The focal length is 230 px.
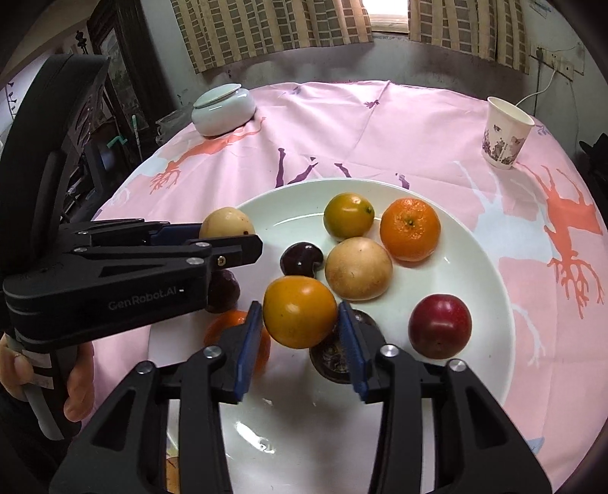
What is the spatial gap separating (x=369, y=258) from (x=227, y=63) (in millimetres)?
1197

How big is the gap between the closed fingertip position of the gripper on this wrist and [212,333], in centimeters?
6.0

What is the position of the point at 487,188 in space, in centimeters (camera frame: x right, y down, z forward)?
(21.3, -6.8, 19.8)

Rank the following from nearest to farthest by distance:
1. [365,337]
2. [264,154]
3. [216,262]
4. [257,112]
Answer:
[365,337], [216,262], [264,154], [257,112]

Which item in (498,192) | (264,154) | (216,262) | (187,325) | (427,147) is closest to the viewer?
(216,262)

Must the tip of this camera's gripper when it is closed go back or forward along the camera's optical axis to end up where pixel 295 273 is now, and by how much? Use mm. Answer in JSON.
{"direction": "forward", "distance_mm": 38}

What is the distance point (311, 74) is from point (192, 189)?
0.92 m

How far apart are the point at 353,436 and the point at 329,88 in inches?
23.10

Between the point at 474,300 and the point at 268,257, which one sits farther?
the point at 268,257

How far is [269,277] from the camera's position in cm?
18.7

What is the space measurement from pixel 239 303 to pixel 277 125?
0.31 metres

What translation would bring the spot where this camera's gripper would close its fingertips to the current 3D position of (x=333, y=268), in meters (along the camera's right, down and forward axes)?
(0.020, -0.024, 0.024)

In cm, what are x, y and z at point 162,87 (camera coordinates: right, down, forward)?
(-92.5, -106.9, 107.3)

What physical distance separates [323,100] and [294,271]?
15.64 inches

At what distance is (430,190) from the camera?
0.706 ft

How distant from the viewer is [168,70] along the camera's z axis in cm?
100.5

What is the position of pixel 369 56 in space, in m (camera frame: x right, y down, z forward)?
(0.282, -0.783, 0.684)

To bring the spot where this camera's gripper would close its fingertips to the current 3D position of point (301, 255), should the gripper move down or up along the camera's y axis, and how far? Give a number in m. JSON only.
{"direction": "up", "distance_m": 0.032}

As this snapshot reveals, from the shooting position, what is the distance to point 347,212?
0.541 ft

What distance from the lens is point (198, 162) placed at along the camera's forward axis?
36.0cm

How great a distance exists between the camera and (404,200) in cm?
15.4

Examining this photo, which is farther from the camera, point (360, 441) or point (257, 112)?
point (257, 112)

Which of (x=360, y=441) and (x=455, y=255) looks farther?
(x=455, y=255)

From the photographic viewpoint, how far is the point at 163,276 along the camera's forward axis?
0.07 metres

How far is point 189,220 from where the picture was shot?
26.6cm

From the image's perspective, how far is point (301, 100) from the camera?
1.386ft

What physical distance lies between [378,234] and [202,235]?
0.423 ft
